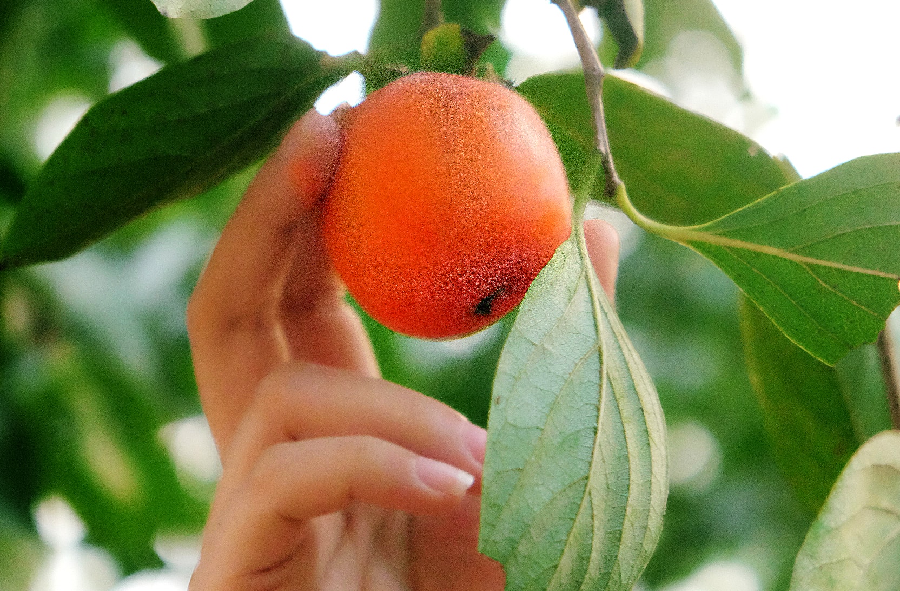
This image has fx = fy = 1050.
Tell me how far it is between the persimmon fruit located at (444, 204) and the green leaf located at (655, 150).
88 mm
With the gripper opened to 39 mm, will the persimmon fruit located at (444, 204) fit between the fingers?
No
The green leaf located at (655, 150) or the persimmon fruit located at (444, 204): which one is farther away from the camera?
The green leaf
